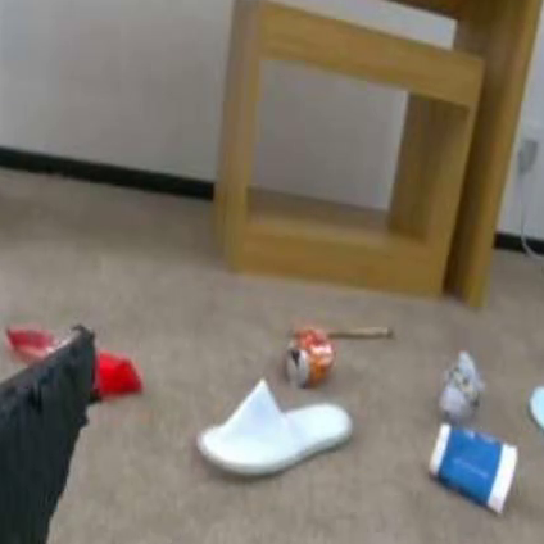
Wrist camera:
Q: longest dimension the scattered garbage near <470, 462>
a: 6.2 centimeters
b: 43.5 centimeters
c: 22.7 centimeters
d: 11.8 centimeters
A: d
